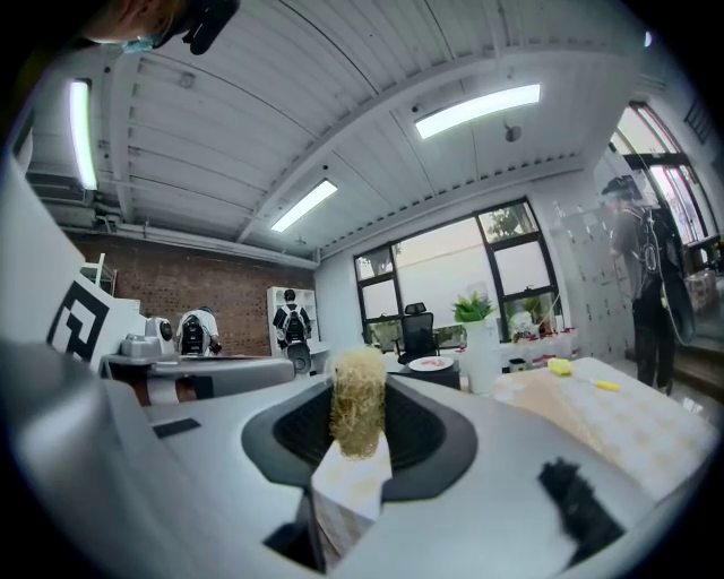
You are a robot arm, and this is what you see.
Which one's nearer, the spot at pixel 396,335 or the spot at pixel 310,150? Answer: The spot at pixel 310,150
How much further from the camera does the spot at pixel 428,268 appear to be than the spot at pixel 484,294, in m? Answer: About 1.07 m
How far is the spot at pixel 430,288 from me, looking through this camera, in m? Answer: About 3.04 m
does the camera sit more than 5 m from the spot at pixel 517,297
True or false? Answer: False
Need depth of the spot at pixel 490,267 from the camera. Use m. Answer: About 2.42 m
